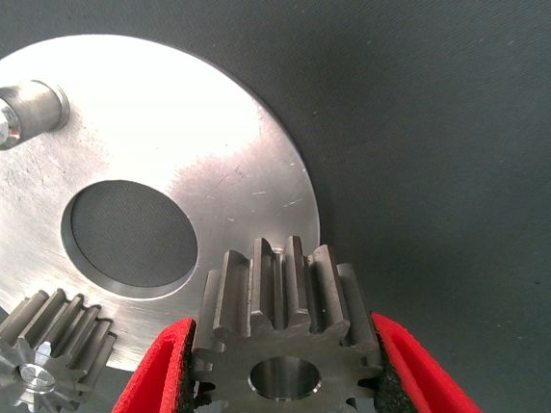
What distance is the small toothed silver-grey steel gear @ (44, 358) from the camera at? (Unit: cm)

Approximately 12.7 centimeters.

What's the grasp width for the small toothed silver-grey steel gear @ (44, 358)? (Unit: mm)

Approximately 39 millimeters.

